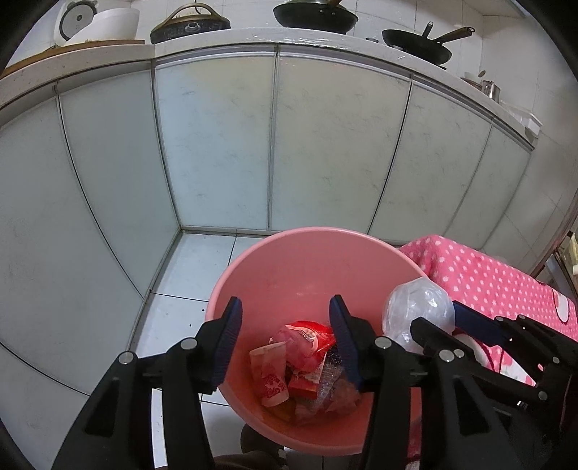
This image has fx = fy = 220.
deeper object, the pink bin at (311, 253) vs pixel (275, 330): Pixel (275, 330)
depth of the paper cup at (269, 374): 10 in
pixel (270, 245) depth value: 9 in
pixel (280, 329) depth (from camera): 12 in
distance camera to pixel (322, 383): 11 in
